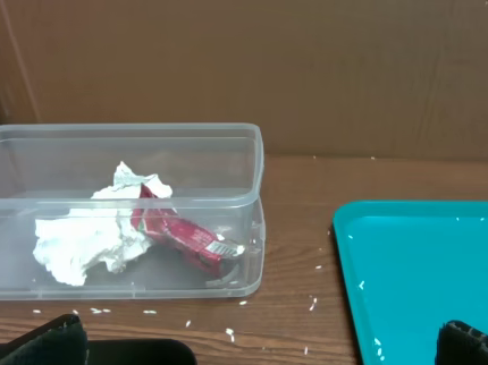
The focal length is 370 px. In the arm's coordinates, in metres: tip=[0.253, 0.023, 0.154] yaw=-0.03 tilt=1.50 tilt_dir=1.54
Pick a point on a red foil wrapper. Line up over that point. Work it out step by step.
Red foil wrapper: at (210, 253)
Spot straight below the gripper: below the image
Error right in the image ≈ -0.044 m
Error up in the image ≈ 0.187 m
Image right, in the arm's axes = (cos(yaw), sin(yaw)) = (cos(-0.03), sin(-0.03)) = (1.000, -0.030)
Image up, in the arm's axes = (-sin(yaw), cos(yaw)) = (0.030, 1.000)
Move = error right × image right + error up × image up = -0.044 × (1.000, -0.030) + 0.187 × (0.030, 1.000) = (-0.038, 0.188) m
Target = tip + move = (0.253, 0.023) + (-0.038, 0.188) = (0.215, 0.211) m
Length of the move = √((-0.038)² + 0.188²) = 0.192 m
Lined up to begin with (within 0.02 m)? 0.192 ≥ 0.02, so no
